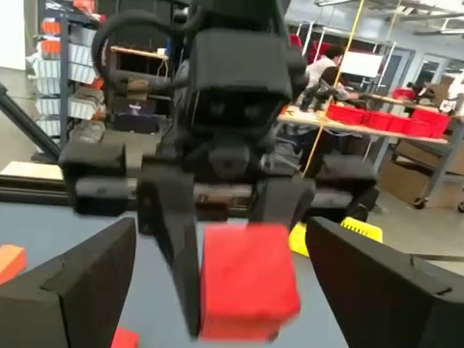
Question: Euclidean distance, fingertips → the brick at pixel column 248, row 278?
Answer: 1.9 cm

